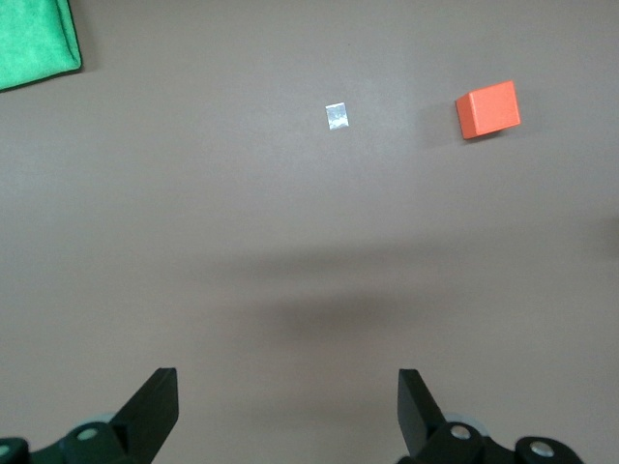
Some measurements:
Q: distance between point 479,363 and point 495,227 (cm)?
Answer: 18.7 centimetres.
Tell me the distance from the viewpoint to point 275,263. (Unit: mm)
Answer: 507 millimetres.
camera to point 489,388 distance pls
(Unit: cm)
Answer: 51.0 centimetres.
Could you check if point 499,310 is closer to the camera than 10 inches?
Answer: No.
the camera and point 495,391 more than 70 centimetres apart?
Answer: No.
